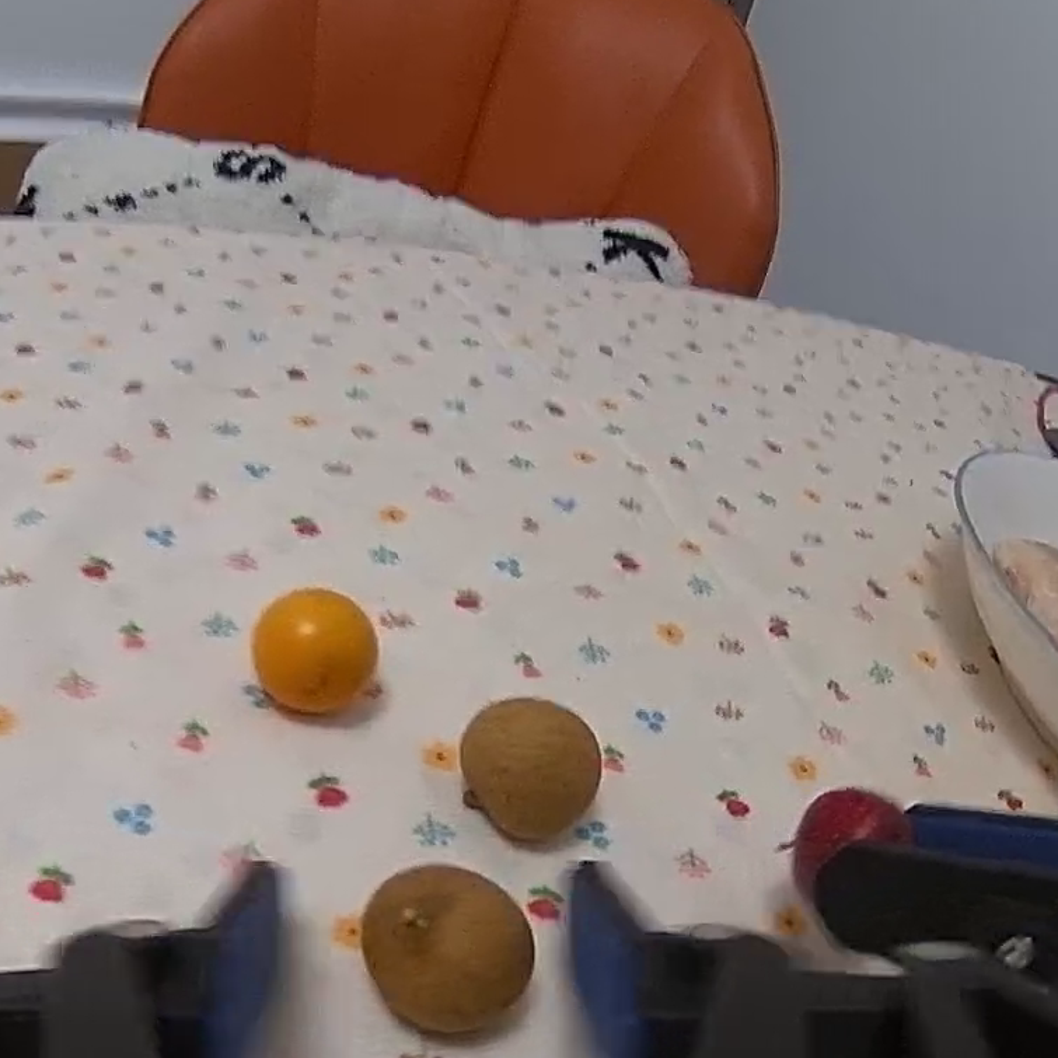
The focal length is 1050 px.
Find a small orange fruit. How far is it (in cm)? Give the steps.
Location: (314, 646)
Edge pixels: (251, 650), (377, 650)
Apparent size = 377 - 251 = 126 px
Physical size ~ 2.5 cm
Depth = focal length * physical size / apparent size = 1050 * 2.5 / 126 = 20.8 cm
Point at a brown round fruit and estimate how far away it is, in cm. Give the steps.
Location: (446, 943)
Edge pixels: (409, 869), (488, 1025)
Apparent size = sqrt((488 - 409)**2 + (1025 - 869)**2) = 175 px
Physical size ~ 2.8 cm
Depth = focal length * physical size / apparent size = 1050 * 2.8 / 175 = 16.8 cm
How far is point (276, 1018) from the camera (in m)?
0.157
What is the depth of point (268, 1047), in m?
0.153
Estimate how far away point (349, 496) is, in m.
0.278
